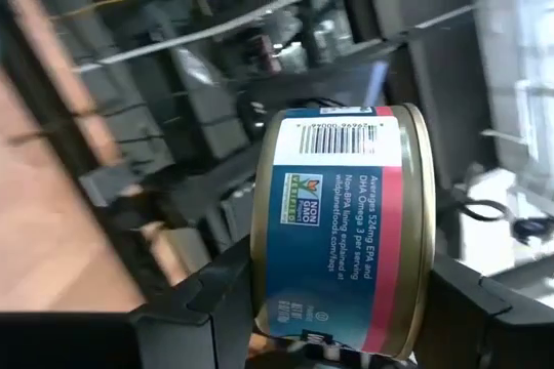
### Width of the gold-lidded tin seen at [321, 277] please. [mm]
46 millimetres

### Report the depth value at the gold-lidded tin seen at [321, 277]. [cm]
8.3 centimetres

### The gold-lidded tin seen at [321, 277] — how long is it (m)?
0.068 metres

